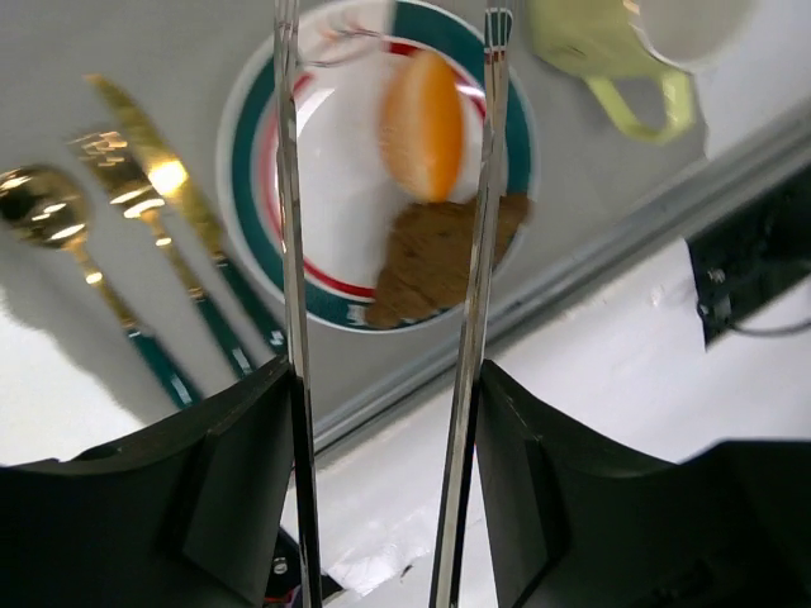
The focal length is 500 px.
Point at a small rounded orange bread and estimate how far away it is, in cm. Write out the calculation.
Position in the image: (421, 136)
Edge pixels: (421, 51), (421, 200)
Size in the image = 200 - 51 = 149 px
Real size ≈ 8.2 cm
Distance = focal length × real size / size in the image = 500 × 8.2 / 149 = 27.5 cm
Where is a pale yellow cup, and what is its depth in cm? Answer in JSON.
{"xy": [601, 41], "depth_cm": 25.8}
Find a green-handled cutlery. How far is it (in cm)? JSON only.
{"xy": [43, 208], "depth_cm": 26.5}
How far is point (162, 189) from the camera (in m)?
0.286
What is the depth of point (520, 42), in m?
0.320
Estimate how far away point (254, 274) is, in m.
0.317
